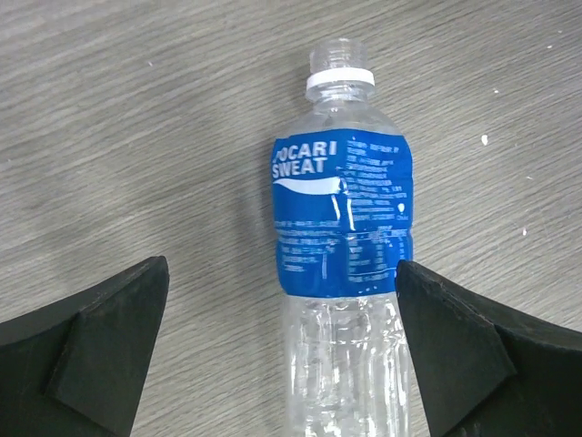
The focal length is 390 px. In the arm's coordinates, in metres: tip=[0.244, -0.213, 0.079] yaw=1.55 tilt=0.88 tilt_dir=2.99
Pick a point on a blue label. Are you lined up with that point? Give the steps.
Blue label: pixel (342, 170)
Spot straight below the gripper: (261, 253)
Gap right in the picture ~ 0.025 m
Gap up in the picture ~ 0.038 m
Picture right, in the arm's axes = (cos(yaw), sin(yaw)) = (cos(1.55), sin(1.55)) = (0.021, 1.000)
Picture up, in the arm's axes = (-sin(yaw), cos(yaw)) = (-1.000, 0.021)
Move = gap right * picture right + gap up * picture up = 0.025 * (0.021, 1.000) + 0.038 * (-1.000, 0.021) = (-0.037, 0.026) m
Target = tip + move = (0.244, -0.213) + (-0.037, 0.026) = (0.207, -0.187) m
Length of the move = sqrt((-0.037)**2 + 0.026**2) = 0.045 m
Lined up (within 0.02 m)? 0.045 >= 0.02, so no
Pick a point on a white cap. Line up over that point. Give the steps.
White cap: pixel (339, 55)
Spot straight below the gripper: (261, 253)
Gap right in the picture ~ 0.041 m
Gap up in the picture ~ 0.106 m
Picture right, in the arm's axes = (cos(yaw), sin(yaw)) = (cos(1.55), sin(1.55)) = (0.021, 1.000)
Picture up, in the arm's axes = (-sin(yaw), cos(yaw)) = (-1.000, 0.021)
Move = gap right * picture right + gap up * picture up = 0.041 * (0.021, 1.000) + 0.106 * (-1.000, 0.021) = (-0.105, 0.043) m
Target = tip + move = (0.244, -0.213) + (-0.105, 0.043) = (0.139, -0.170) m
Length of the move = sqrt((-0.105)**2 + 0.043**2) = 0.113 m
Lined up before the move (within 0.02 m)? 0.113 >= 0.02, so no
